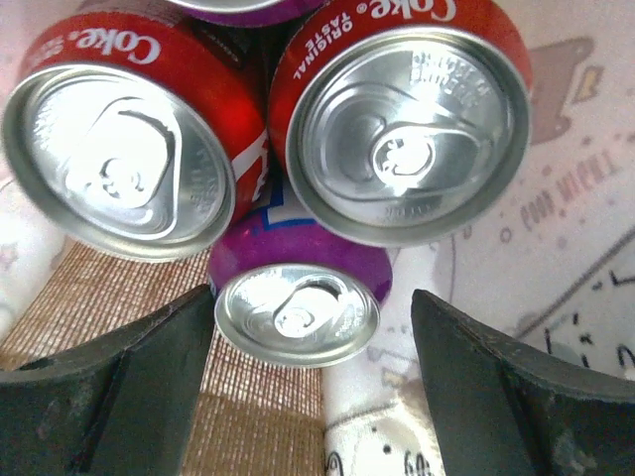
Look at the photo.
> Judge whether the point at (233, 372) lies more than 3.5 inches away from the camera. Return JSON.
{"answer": true}
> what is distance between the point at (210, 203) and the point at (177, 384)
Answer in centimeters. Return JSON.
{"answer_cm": 4.9}
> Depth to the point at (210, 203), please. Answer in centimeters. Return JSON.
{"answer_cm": 9.7}
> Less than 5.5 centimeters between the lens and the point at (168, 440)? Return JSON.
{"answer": false}
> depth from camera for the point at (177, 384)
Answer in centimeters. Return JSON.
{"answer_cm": 10.2}
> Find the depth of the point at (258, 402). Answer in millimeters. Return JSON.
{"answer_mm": 146}
